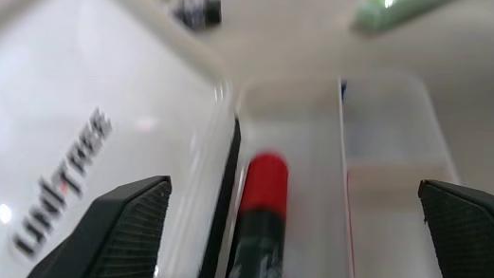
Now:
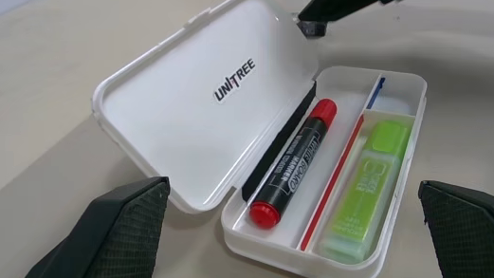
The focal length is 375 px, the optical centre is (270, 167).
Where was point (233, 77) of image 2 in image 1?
[62, 172]
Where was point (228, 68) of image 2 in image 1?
[43, 154]
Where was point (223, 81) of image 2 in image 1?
[33, 194]
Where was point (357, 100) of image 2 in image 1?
[310, 126]
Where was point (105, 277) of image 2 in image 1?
on the gripper
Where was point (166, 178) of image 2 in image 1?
on the gripper
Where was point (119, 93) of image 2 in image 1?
out of view
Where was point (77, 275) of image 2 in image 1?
on the gripper
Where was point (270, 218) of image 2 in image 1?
out of view
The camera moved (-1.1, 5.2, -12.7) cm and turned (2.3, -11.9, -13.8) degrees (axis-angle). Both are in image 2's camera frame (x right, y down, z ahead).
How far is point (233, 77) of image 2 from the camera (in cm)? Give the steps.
Match in image 1: (62, 172)
Lens distortion: small
Corrected for the turn = (62, 172) rotated by (-2.3, 11.9, 13.8) degrees = (157, 149)
Disparity in x = 157 - 233 = -76 px
Pixels from centre = 157 - 270 = -113 px
Depth = (focal length * move right - pixels from centre * move ahead) / disparity = (375 * (-1.1) - (-113) * (-12.7)) / (-76) = (-412.5 - 1435.1) / (-76) = -1847.6 / (-76) = 24.3 cm
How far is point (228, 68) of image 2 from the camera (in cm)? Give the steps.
Match in image 1: (43, 154)
Lens distortion: small
Corrected for the turn = (43, 154) rotated by (-2.3, 11.9, 13.8) degrees = (145, 130)
Disparity in x = 145 - 228 = -83 px
Pixels from centre = 145 - 270 = -125 px
Depth = (focal length * move right - pixels from centre * move ahead) / disparity = (375 * (-1.1) - (-125) * (-12.7)) / (-83) = (-412.5 - 1587.5) / (-83) = -2000 / (-83) = 24.1 cm
